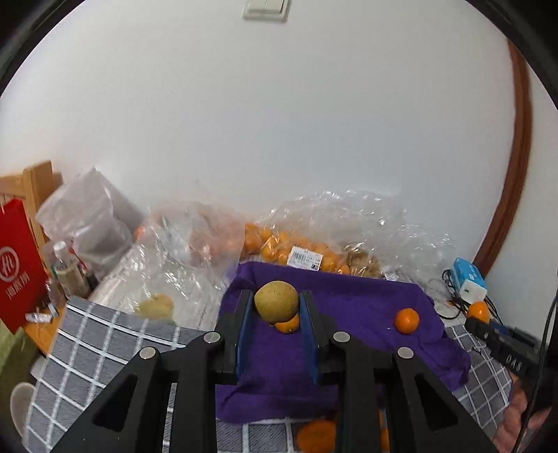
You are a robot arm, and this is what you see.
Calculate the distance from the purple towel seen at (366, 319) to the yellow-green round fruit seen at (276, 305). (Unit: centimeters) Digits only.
25.0
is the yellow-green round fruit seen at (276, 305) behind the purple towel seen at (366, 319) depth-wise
No
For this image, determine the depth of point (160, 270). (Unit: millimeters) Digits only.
269
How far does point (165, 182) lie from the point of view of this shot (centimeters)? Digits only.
42.6
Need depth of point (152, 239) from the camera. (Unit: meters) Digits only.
0.278
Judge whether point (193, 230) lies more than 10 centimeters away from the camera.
Yes
